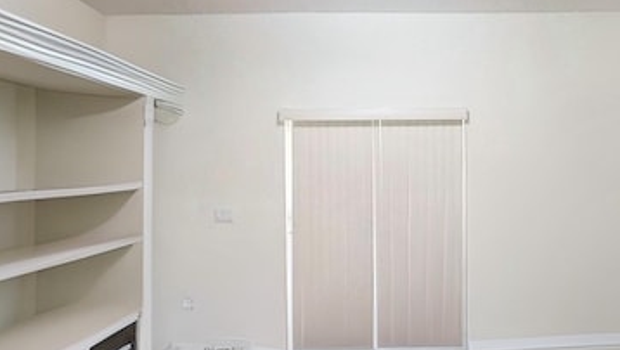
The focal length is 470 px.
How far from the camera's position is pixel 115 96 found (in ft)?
11.1

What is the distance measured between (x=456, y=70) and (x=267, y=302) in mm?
2416

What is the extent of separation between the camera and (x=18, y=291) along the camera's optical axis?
129 inches

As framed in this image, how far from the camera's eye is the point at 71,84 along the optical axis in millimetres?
3097

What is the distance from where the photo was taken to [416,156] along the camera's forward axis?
374 cm

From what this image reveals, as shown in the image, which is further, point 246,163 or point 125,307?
point 246,163

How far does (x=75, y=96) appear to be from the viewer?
11.5 feet

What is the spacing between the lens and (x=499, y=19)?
3.73m

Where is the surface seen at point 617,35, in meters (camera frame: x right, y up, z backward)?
(2.49, 1.13, -3.59)

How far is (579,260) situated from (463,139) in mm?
1399

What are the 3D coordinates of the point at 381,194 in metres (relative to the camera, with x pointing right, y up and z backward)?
(0.59, -0.17, -3.74)

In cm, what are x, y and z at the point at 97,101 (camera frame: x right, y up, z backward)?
(-137, 47, -347)

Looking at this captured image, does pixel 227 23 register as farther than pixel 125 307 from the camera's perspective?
Yes

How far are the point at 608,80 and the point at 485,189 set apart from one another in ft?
4.39

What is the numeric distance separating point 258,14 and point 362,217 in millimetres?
1798

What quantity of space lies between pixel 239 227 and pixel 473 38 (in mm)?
2420

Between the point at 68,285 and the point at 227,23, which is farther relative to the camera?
the point at 227,23

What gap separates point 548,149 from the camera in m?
3.64

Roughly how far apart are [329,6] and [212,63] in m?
1.04

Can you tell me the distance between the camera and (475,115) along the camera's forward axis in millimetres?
3714

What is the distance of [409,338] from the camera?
143 inches
